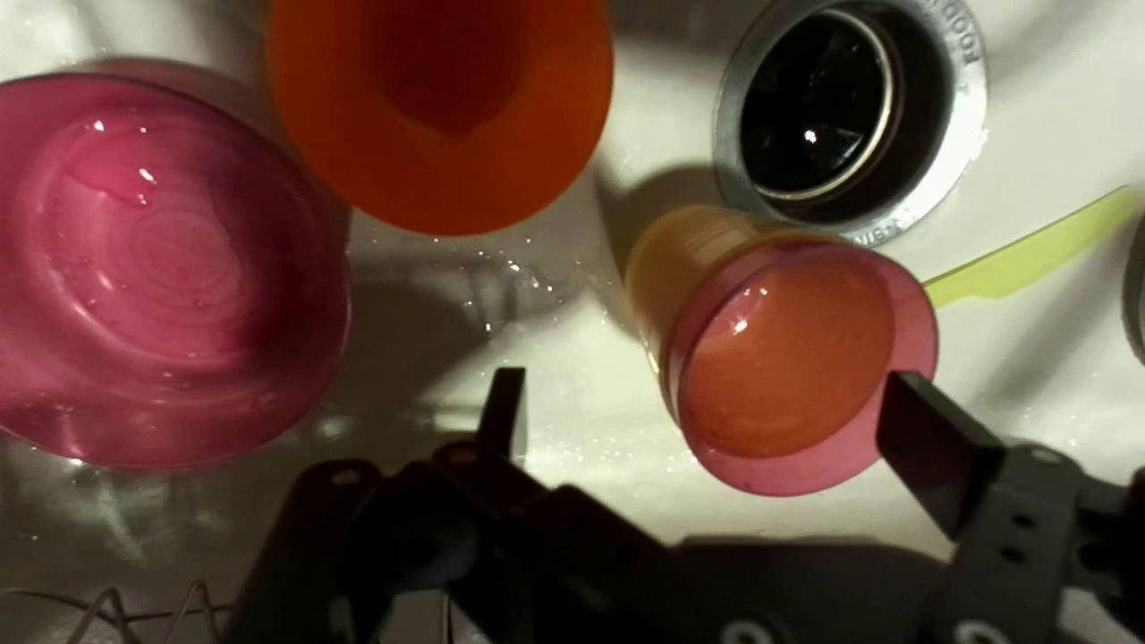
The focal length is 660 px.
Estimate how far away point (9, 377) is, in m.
0.203
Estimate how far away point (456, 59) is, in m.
0.222
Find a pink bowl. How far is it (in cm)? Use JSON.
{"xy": [180, 269], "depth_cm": 23.0}
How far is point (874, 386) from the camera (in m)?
0.197
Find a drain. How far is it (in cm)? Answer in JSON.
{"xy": [966, 107], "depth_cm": 26.3}
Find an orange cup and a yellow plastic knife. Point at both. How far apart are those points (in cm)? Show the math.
Orange cup: at (447, 180), depth ~ 17.3 cm
Yellow plastic knife: at (1038, 250), depth ~ 28.9 cm
Gap across the image ~ 23.7 cm
Depth gap = 28.9 - 17.3 = 11.6 cm
Total distance = sqrt(gap across the image**2 + depth gap**2) = sqrt(23.7**2 + 11.6**2) = 26.4 cm
